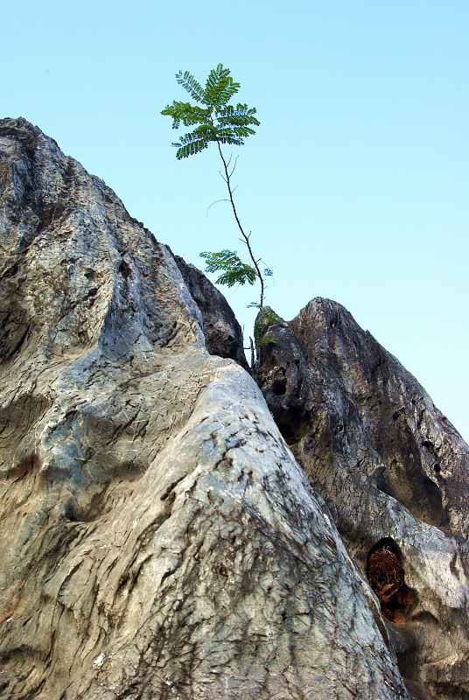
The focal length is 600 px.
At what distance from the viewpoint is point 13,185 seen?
1033 centimetres

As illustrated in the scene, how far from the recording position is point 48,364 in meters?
7.87

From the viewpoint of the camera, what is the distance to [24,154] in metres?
11.5

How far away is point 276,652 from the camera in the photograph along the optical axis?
4.39 metres

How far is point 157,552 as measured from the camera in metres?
4.88

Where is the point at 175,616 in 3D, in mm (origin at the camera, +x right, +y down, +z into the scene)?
(-441, 1991, 4461)

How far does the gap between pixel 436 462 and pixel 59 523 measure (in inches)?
306

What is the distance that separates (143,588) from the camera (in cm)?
470

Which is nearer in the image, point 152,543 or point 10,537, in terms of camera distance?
point 152,543

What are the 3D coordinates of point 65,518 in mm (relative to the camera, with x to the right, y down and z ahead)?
(-1718, 1709, 6059)

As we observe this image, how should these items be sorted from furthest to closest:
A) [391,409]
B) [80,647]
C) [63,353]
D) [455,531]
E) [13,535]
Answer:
[391,409] → [455,531] → [63,353] → [13,535] → [80,647]

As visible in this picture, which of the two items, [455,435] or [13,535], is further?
[455,435]

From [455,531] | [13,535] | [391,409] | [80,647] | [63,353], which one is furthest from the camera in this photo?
[391,409]

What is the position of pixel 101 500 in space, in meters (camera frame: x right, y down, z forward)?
(-1.43, 1.63, 6.45)

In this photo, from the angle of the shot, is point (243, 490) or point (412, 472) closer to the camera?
point (243, 490)

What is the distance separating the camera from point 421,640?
8289 mm

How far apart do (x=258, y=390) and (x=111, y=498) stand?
87.6 inches

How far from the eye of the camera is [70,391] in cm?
729

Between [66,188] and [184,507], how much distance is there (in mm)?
8124

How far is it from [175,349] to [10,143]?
19.5 ft

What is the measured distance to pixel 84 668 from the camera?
458cm

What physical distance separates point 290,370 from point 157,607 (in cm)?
775

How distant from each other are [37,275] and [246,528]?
575cm
